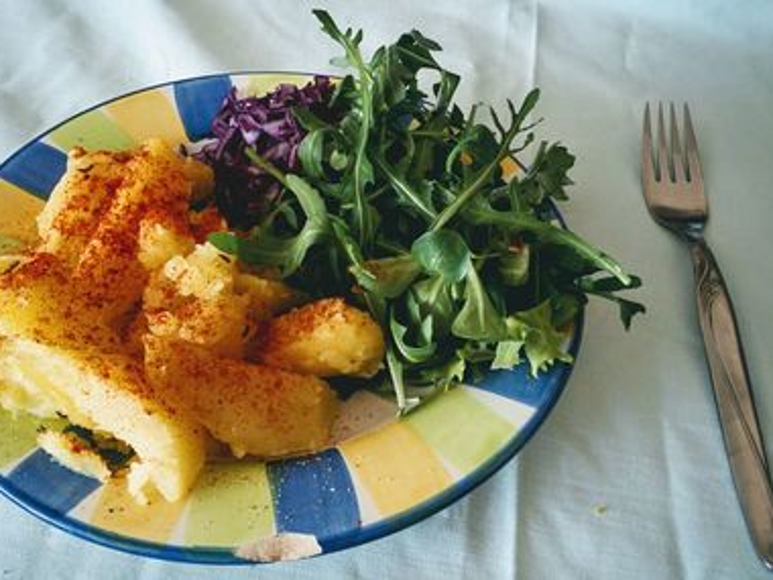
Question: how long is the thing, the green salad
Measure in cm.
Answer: 18.2

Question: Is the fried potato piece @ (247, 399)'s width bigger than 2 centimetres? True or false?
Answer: true

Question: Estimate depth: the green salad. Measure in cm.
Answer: 45.7

